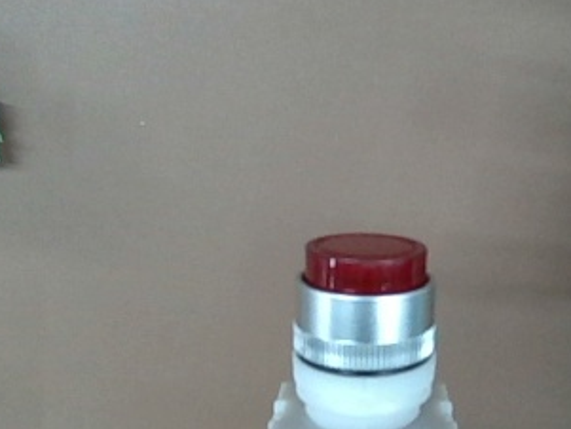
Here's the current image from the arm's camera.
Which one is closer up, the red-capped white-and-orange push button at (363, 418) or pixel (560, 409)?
red-capped white-and-orange push button at (363, 418)
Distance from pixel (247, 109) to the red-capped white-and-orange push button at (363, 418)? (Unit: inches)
11.7
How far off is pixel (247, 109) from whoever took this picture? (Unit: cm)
41.8
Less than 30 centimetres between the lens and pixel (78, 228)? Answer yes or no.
No
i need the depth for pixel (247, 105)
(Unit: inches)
16.4
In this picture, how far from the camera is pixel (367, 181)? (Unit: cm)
42.0
